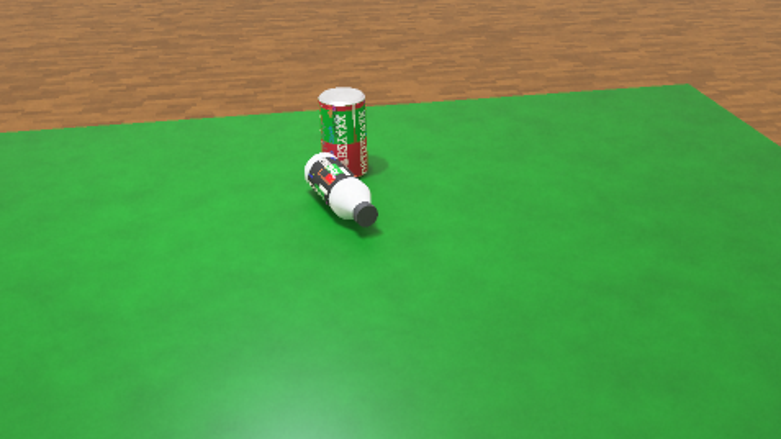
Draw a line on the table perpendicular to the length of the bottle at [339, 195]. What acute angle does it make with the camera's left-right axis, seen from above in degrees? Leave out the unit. 26
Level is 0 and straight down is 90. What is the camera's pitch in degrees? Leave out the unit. 29
